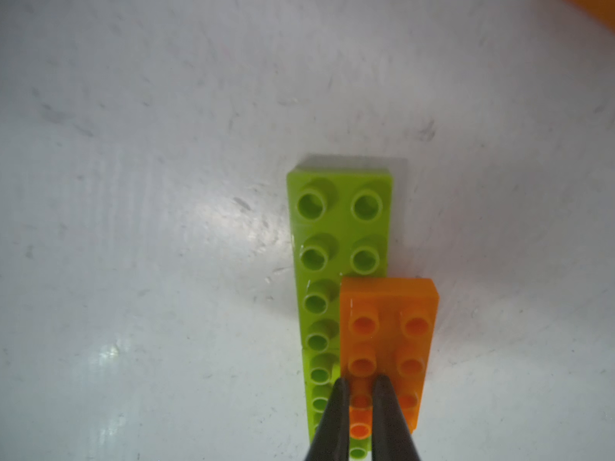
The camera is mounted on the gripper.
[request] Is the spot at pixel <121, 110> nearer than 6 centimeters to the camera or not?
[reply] No.
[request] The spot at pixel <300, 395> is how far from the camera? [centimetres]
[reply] 12.4
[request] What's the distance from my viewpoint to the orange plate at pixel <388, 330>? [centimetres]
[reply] 8.1
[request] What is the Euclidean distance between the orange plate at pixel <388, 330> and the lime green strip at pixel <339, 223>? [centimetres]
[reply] 3.6
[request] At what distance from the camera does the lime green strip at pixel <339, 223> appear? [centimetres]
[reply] 7.9
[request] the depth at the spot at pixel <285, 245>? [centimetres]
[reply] 9.5
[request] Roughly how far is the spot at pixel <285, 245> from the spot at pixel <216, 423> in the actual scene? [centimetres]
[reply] 10.3
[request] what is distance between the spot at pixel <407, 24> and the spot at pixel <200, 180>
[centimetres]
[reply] 7.4
